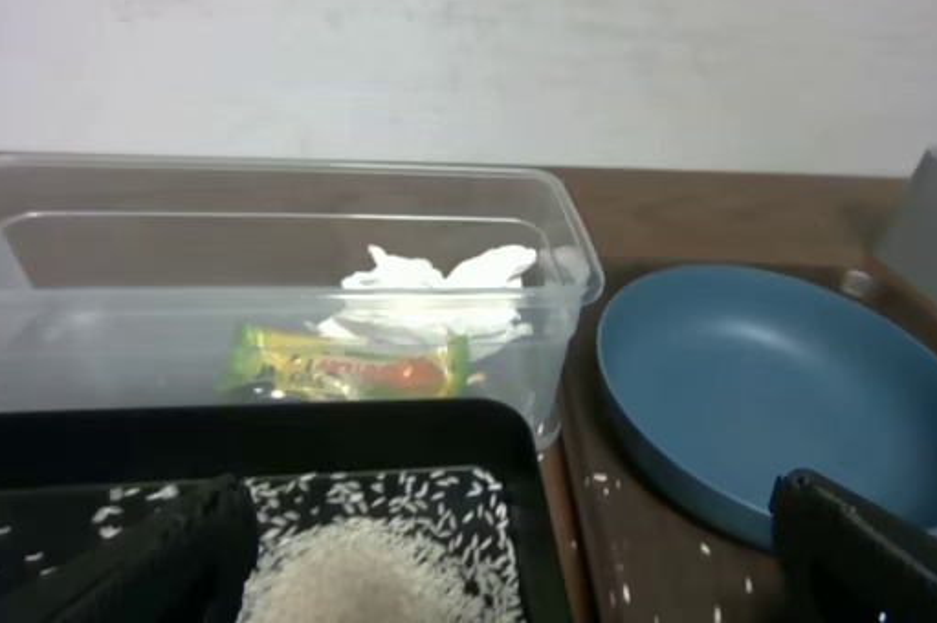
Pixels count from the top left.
- how much up/down does the arm need to go, in the end effector's frame, to face the tray located at [675, 570] straight on
Give it in millimeters. No need to be exact.
- Target offset 158 mm down.
- Looking at the image, does the tray located at [675, 570] sit to the right of the end effector?
- yes
- How much approach distance remains between the fingertips and the tray located at [675, 570], in millimeters? No need to be exact.
- Estimated 115 mm.
